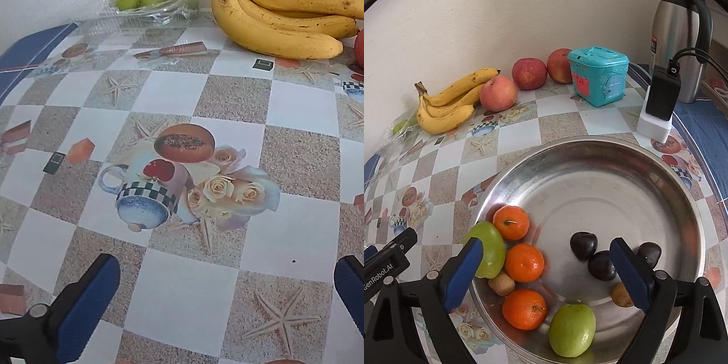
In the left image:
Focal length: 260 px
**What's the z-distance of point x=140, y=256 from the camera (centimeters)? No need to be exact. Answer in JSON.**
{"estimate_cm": 18}

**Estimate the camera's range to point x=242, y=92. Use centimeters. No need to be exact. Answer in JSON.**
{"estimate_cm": 24}

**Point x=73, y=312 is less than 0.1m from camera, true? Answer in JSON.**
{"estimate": true}

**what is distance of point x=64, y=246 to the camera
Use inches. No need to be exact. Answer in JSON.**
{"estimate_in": 8}

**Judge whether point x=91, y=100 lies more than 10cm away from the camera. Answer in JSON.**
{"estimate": true}

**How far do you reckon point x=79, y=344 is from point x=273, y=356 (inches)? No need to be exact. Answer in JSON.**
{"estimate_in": 5}

